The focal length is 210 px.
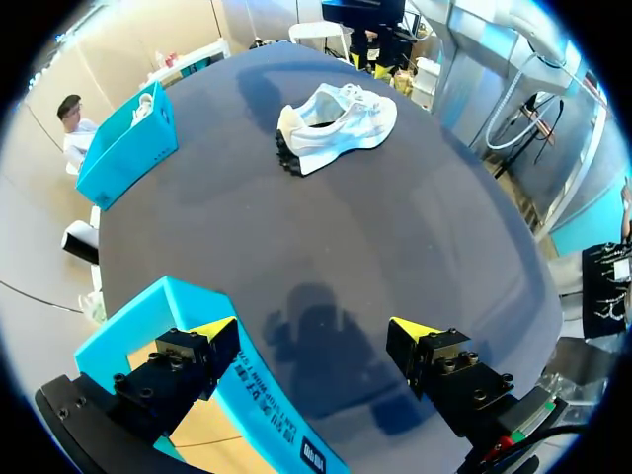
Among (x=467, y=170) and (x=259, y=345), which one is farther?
(x=467, y=170)

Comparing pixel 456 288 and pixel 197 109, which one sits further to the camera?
pixel 197 109

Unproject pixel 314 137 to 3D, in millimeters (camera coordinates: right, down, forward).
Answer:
(0, -164, 302)

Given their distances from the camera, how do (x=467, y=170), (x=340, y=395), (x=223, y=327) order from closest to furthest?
(x=223, y=327)
(x=340, y=395)
(x=467, y=170)

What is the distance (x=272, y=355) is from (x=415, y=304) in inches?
8.85

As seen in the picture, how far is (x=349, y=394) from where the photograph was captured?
0.239 meters

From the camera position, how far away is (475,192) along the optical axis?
350mm

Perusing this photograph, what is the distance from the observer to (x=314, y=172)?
0.367 m

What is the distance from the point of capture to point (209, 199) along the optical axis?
356 millimetres

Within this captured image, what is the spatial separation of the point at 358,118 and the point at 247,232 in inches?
10.76

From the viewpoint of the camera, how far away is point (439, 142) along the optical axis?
39.9 cm

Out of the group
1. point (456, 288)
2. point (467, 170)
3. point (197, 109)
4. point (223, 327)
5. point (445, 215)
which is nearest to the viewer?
point (223, 327)

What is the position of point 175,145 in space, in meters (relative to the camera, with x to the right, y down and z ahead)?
(-0.359, -0.248, 0.410)

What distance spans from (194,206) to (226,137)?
19.0cm

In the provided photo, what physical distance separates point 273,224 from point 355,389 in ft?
0.938

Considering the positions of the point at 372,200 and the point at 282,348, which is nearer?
the point at 282,348

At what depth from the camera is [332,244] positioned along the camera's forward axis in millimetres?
318

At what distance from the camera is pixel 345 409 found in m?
0.230

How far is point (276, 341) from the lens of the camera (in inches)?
10.64

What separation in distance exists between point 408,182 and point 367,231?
13.8 centimetres

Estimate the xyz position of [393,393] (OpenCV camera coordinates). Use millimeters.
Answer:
(118, 226, 234)

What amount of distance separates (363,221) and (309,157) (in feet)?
0.469

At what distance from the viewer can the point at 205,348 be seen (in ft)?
0.235
